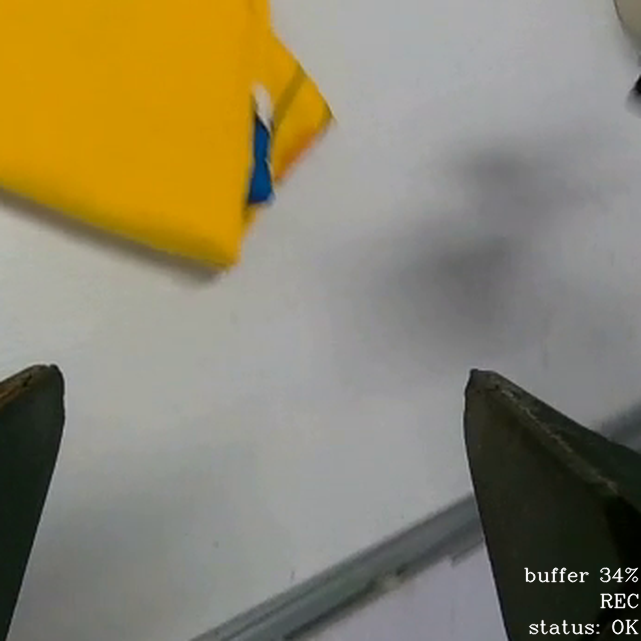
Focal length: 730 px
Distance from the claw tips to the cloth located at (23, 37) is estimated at 7.0 in.
